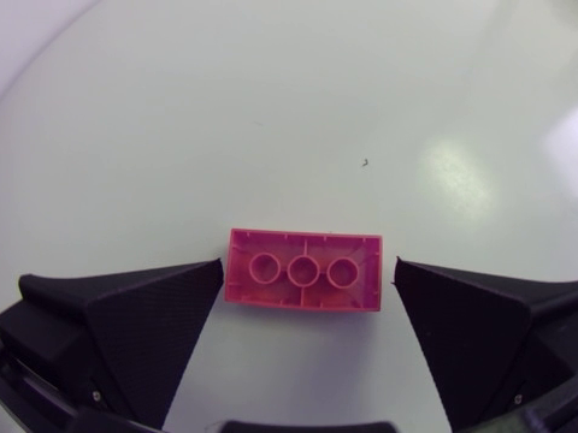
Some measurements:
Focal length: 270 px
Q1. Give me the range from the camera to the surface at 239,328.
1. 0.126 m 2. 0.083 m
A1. 1. 0.126 m

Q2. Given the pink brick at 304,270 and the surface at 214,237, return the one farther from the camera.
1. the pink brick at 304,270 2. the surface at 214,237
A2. 2. the surface at 214,237

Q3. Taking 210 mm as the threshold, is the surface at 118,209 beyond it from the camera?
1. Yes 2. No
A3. 2. No

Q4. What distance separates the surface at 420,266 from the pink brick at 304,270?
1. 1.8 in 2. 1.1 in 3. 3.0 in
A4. 1. 1.8 in

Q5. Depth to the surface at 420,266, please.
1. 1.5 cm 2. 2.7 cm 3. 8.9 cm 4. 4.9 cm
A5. 3. 8.9 cm

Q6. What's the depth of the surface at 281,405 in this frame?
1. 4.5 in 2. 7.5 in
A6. 1. 4.5 in

